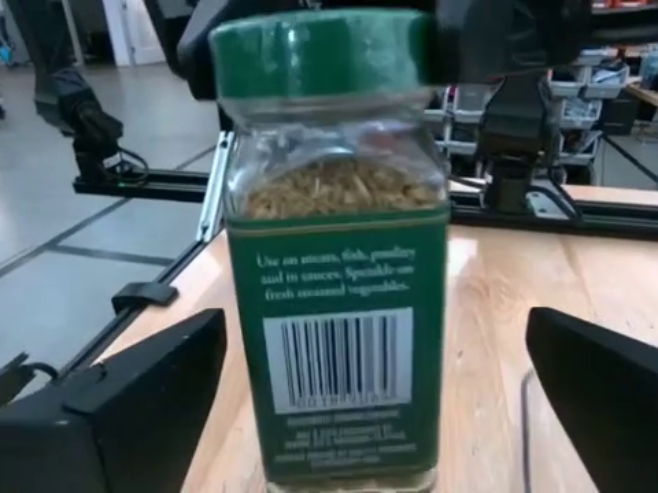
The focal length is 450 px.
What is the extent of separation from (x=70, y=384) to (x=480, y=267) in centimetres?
47.4

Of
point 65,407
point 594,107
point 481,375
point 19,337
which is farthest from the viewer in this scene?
point 594,107

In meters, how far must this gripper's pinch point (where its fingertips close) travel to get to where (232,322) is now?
0.324

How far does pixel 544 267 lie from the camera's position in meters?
0.490

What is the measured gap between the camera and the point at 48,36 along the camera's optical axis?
1.994 ft

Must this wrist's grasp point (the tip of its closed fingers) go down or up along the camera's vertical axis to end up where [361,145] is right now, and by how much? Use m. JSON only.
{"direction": "up", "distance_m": 0.037}

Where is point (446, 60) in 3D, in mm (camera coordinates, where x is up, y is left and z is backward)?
(35, -22, -82)

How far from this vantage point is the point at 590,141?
77.01 inches

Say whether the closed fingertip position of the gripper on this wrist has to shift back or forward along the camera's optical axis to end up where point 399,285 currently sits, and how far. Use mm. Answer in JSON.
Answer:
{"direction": "back", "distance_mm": 25}

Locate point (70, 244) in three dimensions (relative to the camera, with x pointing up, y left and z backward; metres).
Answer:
(0.011, 1.341, -2.300)

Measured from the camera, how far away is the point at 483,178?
0.633 meters

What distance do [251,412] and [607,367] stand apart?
28.1 centimetres

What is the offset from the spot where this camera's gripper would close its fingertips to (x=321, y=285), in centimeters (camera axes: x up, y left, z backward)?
(1.2, 1.3, 2.5)

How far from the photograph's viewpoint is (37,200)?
2.827 metres

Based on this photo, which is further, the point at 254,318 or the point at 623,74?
the point at 623,74

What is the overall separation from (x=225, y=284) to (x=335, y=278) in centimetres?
40.2

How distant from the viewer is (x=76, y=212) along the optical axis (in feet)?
8.704

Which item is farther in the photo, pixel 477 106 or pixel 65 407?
pixel 477 106

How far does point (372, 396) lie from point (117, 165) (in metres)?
0.723

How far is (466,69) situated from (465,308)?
36.7 centimetres

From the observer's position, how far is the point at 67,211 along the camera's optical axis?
8.776ft

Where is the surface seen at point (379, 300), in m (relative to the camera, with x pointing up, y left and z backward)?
(-0.010, -0.010, -0.085)

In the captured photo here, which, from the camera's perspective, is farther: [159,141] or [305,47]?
[159,141]

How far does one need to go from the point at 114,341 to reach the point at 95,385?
362 millimetres

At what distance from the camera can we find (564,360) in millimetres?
91

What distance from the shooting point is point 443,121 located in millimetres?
2112

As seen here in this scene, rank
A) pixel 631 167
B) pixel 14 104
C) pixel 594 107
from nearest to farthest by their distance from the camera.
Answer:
1. pixel 594 107
2. pixel 631 167
3. pixel 14 104
